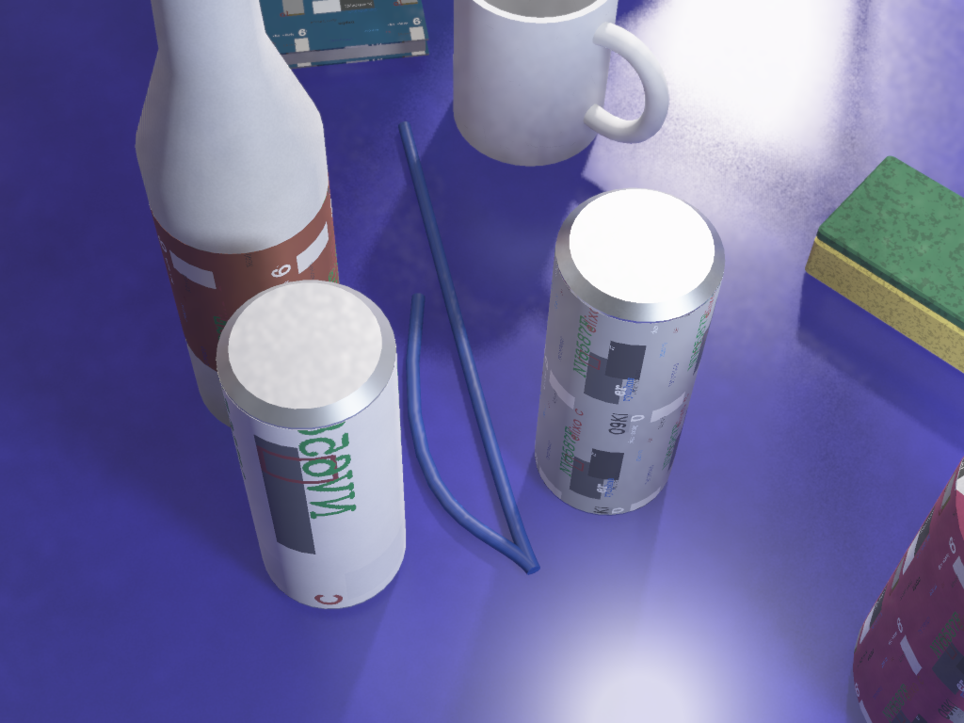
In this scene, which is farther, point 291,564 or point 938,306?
point 938,306

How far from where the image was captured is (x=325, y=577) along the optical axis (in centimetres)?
49.0

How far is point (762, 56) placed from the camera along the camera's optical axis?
67.8 centimetres

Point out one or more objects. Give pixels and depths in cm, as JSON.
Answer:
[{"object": "can", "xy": [623, 345], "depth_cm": 44.3}]

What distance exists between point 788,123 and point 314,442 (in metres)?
0.33

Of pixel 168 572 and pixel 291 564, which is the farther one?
pixel 168 572

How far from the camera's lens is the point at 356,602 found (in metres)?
0.51

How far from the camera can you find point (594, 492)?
1.714ft

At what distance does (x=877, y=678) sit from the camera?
0.47m

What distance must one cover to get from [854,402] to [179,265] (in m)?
0.27

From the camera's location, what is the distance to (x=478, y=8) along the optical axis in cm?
57.4

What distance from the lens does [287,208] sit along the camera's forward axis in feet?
1.49

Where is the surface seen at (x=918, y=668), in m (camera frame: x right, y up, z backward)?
(0.135, -0.095, -0.442)

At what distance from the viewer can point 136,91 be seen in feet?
2.16

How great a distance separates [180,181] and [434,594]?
0.588 ft

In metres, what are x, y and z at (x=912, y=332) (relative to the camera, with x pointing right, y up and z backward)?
(0.176, 0.012, -0.583)

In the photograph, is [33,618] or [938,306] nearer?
[33,618]

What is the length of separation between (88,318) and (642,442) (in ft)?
0.79
